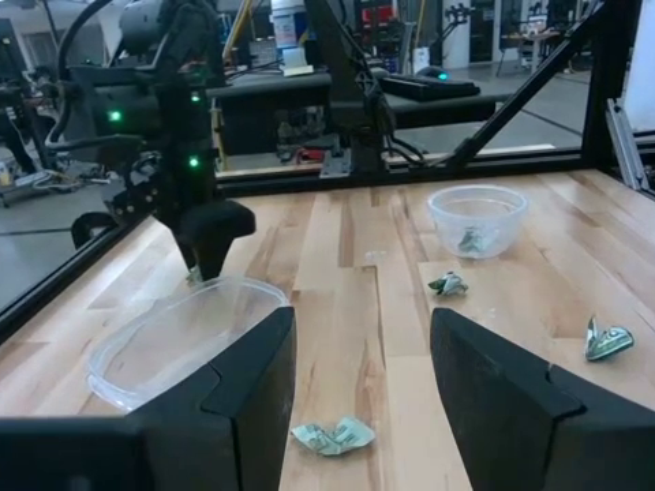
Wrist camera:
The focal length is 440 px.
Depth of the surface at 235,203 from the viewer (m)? 0.408 meters
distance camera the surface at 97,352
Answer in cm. 35.9 centimeters
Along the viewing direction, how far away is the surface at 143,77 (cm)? 34.0 centimeters
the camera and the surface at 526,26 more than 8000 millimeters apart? No
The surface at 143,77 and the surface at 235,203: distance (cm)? 12.8 centimeters
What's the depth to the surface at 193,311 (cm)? 40.1 centimeters
